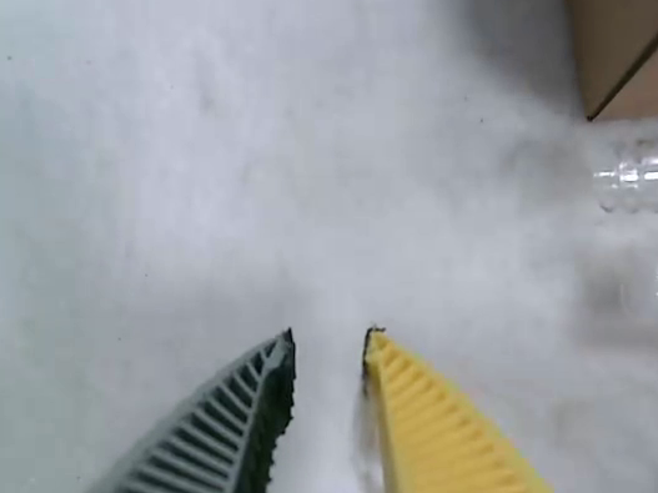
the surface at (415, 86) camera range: 17.1 centimetres.
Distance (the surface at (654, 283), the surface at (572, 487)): 5.8 centimetres.
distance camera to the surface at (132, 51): 18.6 centimetres.
